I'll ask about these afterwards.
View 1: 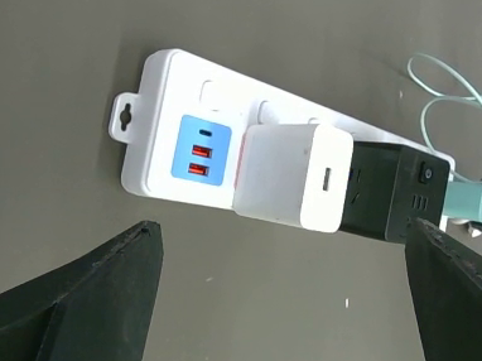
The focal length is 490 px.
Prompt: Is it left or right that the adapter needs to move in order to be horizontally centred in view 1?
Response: Left

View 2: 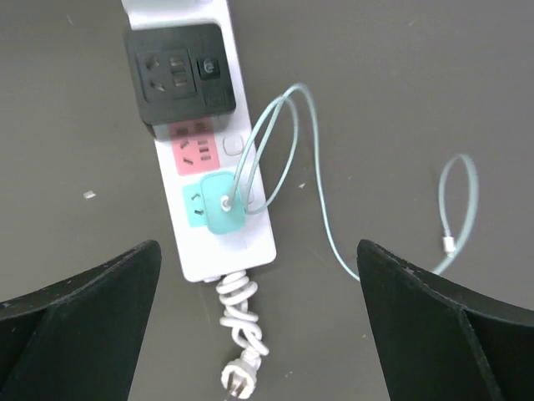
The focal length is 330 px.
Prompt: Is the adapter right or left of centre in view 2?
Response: Left

